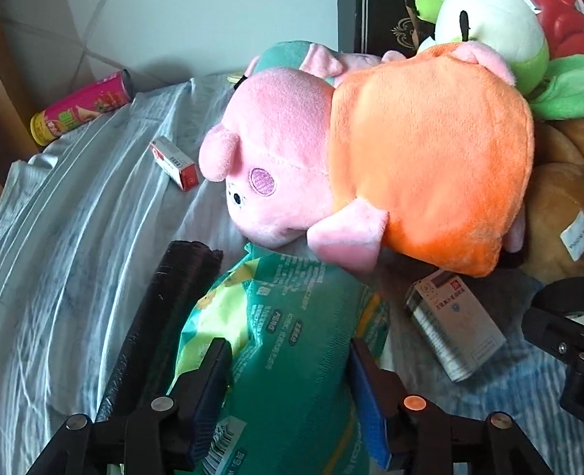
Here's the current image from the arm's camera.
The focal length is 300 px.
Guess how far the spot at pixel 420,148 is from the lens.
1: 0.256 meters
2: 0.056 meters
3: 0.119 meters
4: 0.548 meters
3: 0.119 meters
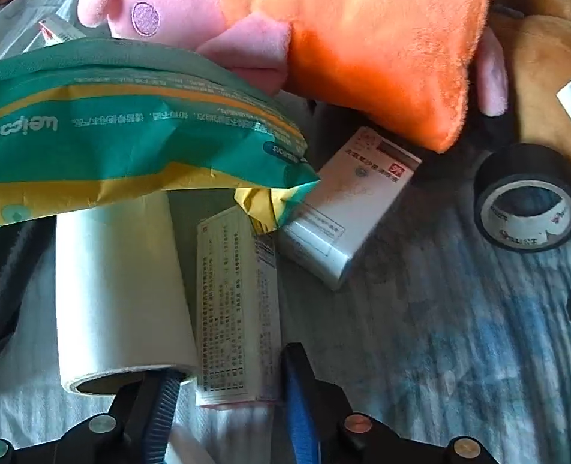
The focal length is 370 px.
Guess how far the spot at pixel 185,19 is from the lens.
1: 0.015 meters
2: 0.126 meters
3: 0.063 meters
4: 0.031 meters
2: 0.126 meters
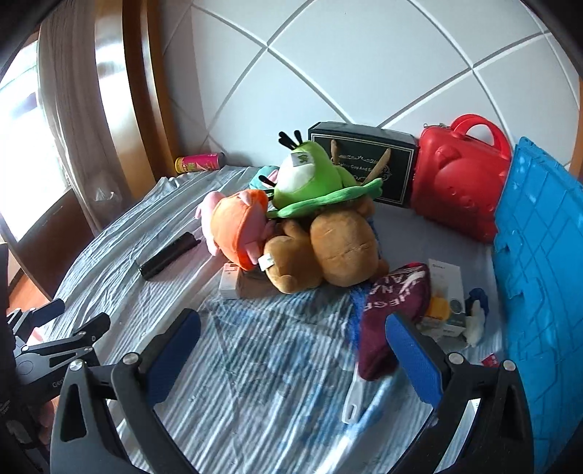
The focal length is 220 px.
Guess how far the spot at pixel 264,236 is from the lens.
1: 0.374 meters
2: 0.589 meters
1: 0.374 meters
